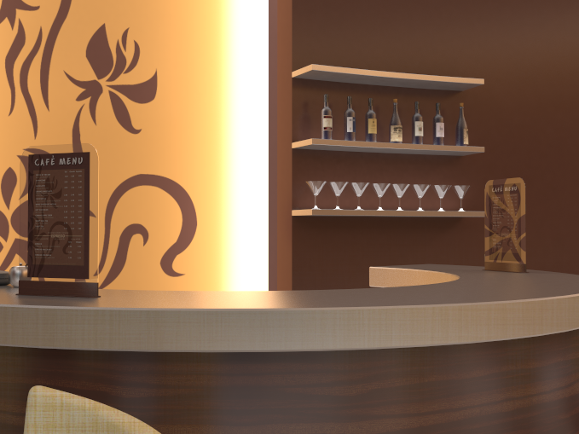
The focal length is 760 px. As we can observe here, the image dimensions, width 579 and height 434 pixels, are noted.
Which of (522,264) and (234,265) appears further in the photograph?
(234,265)

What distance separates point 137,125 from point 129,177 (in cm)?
35

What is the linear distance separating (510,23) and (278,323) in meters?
4.27

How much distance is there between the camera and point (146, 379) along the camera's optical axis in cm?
177

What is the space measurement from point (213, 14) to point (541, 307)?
383cm

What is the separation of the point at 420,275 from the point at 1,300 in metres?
2.13

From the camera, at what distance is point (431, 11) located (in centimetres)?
519

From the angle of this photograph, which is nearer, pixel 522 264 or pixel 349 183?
pixel 522 264

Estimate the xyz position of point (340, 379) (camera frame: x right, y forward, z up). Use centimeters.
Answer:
(12, 182, -39)

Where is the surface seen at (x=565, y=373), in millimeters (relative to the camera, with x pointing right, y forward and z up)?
(804, 2261, -458)

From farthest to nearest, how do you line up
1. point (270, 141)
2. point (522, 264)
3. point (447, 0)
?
point (270, 141), point (447, 0), point (522, 264)

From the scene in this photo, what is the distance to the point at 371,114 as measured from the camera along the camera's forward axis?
4821 mm

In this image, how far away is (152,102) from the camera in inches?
197

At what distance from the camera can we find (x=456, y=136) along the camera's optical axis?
509 cm

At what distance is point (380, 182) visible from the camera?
502cm

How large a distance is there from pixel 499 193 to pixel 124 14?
2.76 metres

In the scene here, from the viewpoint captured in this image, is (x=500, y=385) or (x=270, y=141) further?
(x=270, y=141)

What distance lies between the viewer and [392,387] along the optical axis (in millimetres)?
1867

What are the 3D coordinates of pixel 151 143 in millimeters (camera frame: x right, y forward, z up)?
(-921, 4994, 489)

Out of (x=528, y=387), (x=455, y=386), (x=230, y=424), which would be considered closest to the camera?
(x=230, y=424)

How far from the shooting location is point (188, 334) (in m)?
1.72

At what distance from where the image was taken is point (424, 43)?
517 cm

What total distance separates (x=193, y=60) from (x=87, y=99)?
84 cm
